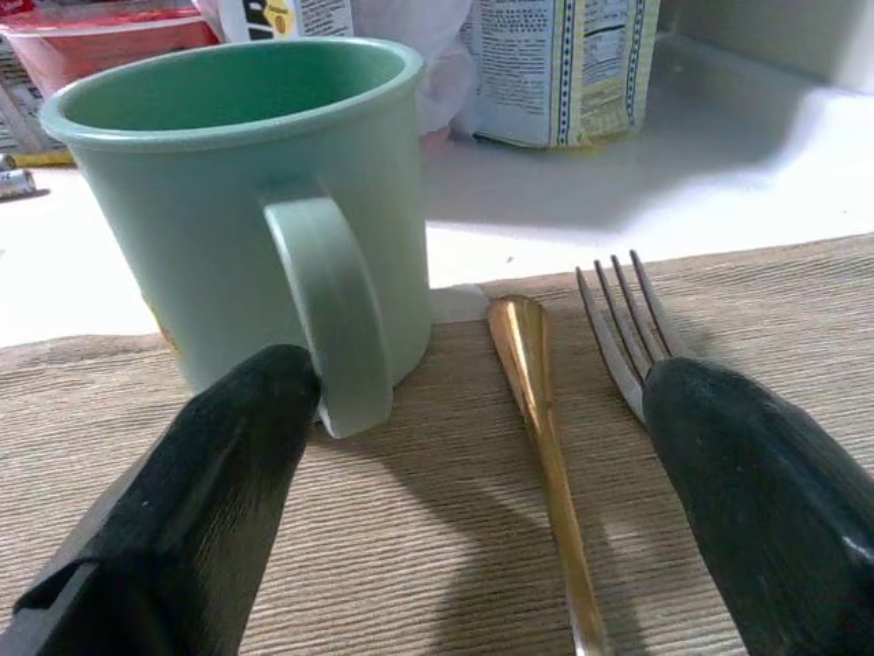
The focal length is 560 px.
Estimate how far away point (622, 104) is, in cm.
28.6
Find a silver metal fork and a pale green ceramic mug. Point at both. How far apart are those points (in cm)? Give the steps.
Silver metal fork: at (622, 320), depth ≈ 16.5 cm
Pale green ceramic mug: at (251, 205), depth ≈ 10.2 cm
Gap in the image plane ≈ 9.1 cm
Depth gap = 16.5 - 10.2 = 6.3 cm
Total distance = sqrt(gap in the image plane^2 + depth gap^2) = sqrt(9.1^2 + 6.3^2) = 11.1 cm
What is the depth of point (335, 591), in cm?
10.9
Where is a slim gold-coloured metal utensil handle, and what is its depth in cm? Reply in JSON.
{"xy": [538, 436], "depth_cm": 13.5}
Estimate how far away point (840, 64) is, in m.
0.235
